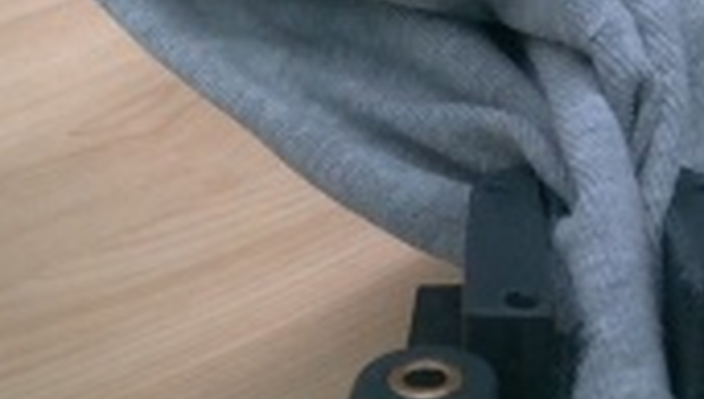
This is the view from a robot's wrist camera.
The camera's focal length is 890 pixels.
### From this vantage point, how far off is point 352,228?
Roughly 264mm from the viewpoint.

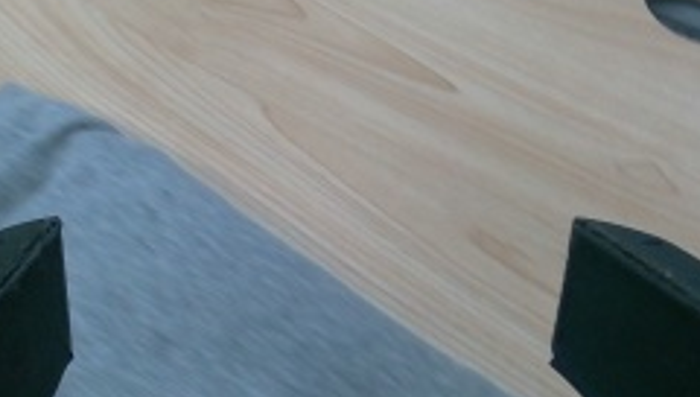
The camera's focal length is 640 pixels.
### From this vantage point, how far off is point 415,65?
Roughly 261mm from the viewpoint.

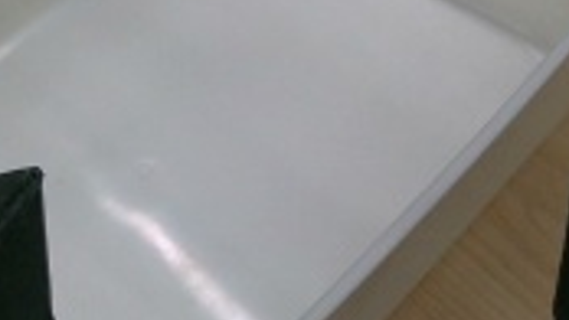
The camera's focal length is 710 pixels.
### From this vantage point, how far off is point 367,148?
Roughly 236mm from the viewpoint.

